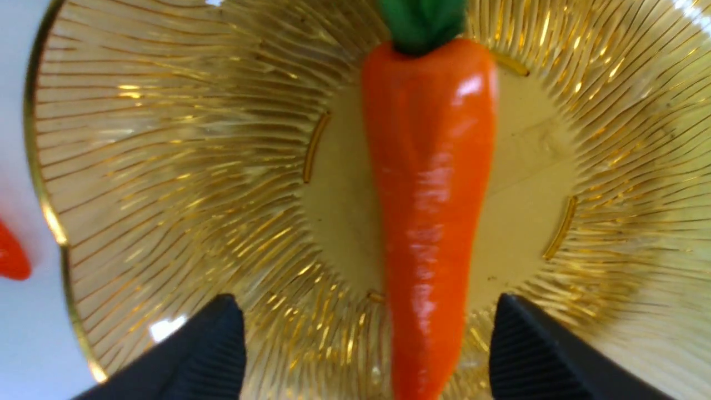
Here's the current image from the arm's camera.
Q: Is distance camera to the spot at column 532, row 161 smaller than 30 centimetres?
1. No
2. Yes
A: 2. Yes
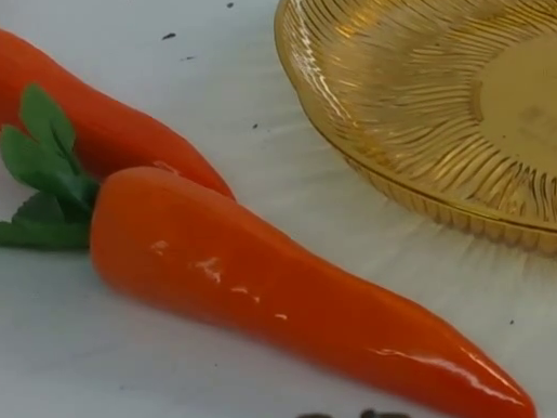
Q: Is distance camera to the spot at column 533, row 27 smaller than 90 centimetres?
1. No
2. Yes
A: 2. Yes
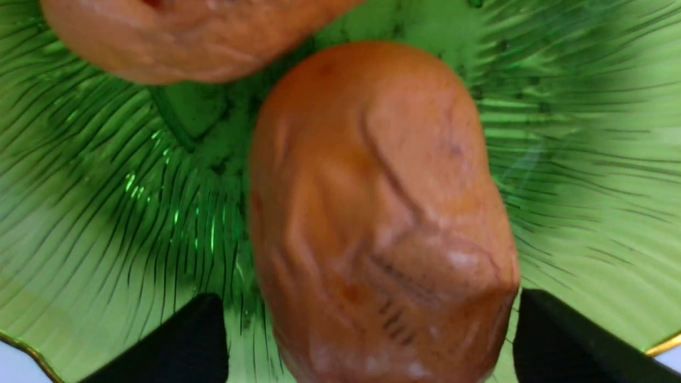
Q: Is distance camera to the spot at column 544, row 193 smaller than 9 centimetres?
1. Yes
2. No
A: 2. No
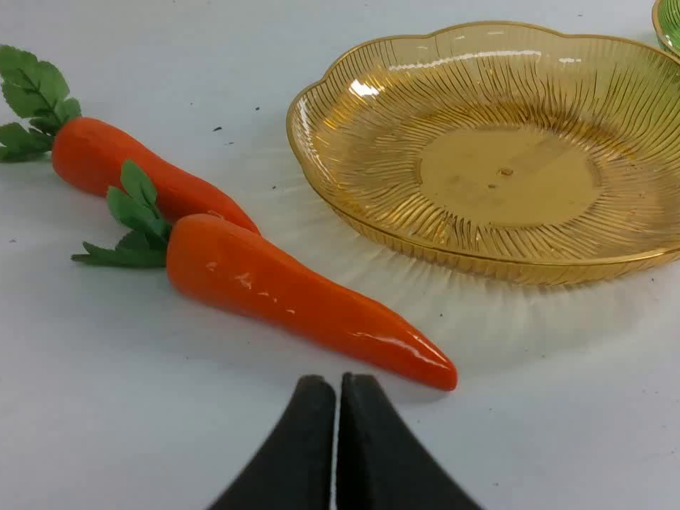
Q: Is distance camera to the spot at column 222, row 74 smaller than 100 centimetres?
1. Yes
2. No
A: 1. Yes
